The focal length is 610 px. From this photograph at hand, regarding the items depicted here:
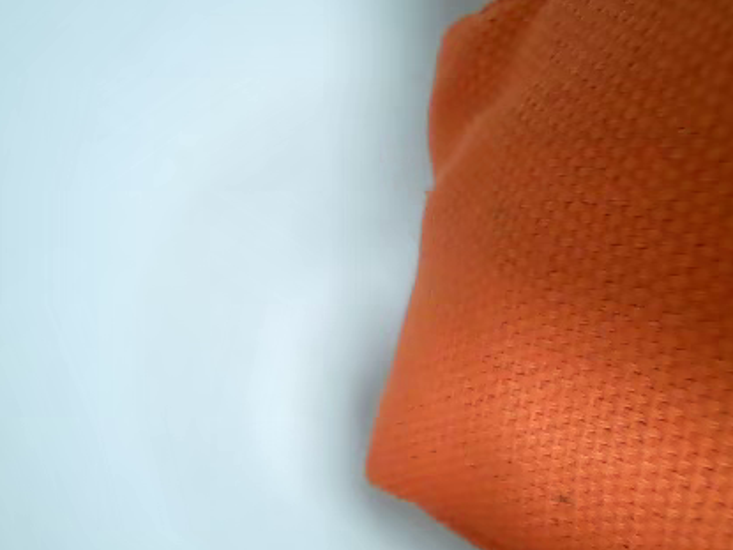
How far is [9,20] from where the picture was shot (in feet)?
0.444

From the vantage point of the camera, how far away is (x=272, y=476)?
0.456ft

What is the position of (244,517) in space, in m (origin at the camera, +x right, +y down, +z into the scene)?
(-0.030, 0.060, 0.148)

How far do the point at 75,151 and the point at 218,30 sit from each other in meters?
0.050

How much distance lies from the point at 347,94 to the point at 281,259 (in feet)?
0.112

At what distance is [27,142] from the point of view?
144mm

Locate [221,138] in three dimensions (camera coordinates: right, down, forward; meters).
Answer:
(-0.028, -0.026, 0.117)

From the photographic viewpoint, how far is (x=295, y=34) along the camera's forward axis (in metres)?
0.104

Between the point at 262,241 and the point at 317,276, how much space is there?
1.4 cm

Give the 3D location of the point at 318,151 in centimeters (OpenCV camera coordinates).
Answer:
(-0.8, -2.2, 10.8)

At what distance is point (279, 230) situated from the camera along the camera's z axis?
11.7 cm

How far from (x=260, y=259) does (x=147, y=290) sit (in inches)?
1.43

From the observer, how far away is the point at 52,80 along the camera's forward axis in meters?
0.134

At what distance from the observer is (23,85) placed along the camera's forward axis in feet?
0.455

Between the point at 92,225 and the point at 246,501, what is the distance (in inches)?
2.98

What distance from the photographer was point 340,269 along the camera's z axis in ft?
0.373

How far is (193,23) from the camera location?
113 mm

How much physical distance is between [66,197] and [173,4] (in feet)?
0.185
